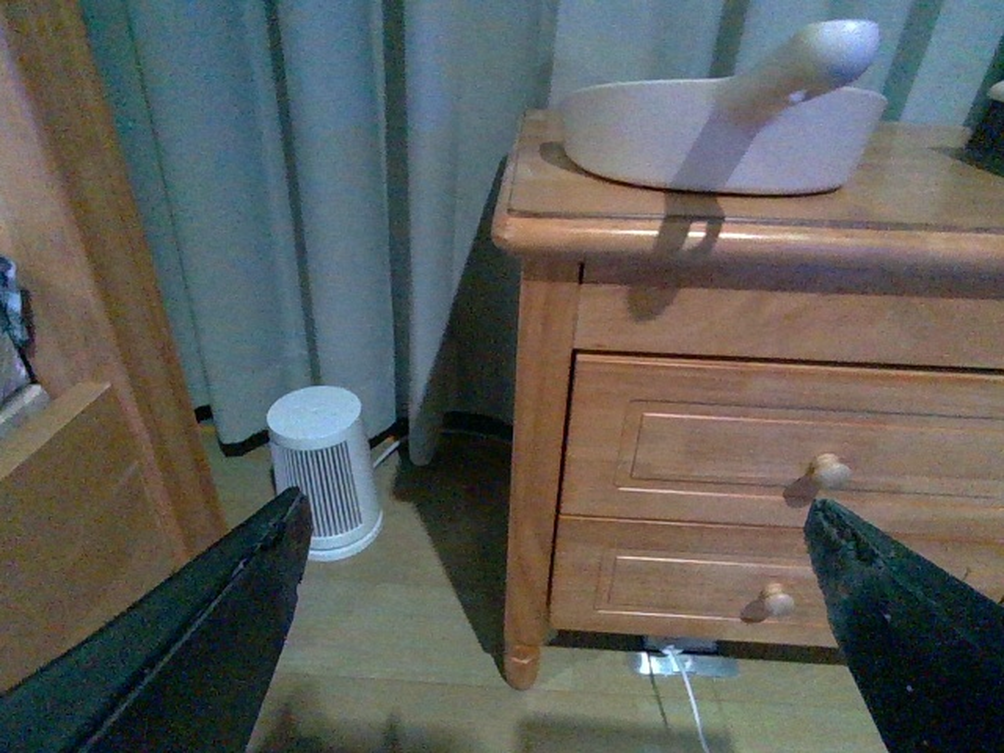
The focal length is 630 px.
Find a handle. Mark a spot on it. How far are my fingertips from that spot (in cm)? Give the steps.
Where the fingertips would meet: at (555, 517), depth ~ 10.2 cm
Handle: at (827, 469), depth ~ 43.8 cm
Forward = object depth - fingertip depth = 43.8 - 10.2 = 33.6 cm
Right of the fingertips ~ 22.1 cm
Down from the fingertips ~ 3.8 cm
Distance = sqrt(forward**2 + right**2 + down**2) = sqrt(33.6**2 + 22.1**2 + 3.8**2) = 40.4 cm
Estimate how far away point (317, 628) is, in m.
0.696
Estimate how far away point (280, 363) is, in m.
0.896
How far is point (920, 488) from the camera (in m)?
0.457
